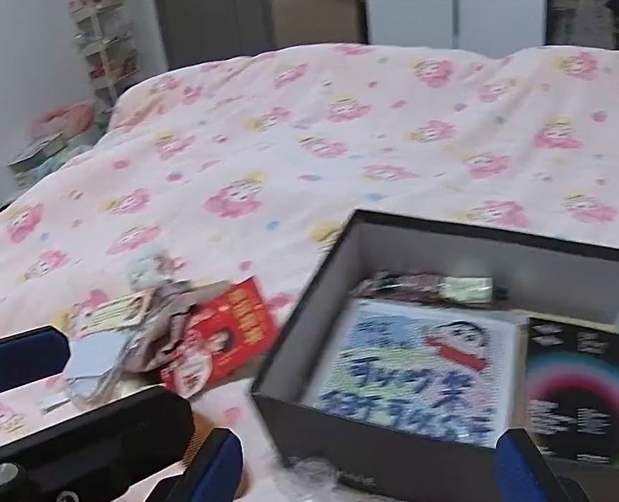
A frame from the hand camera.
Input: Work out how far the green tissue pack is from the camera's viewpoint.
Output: Not in this picture.
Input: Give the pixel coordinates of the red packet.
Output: (229, 343)
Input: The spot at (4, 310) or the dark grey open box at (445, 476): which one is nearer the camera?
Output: The dark grey open box at (445, 476).
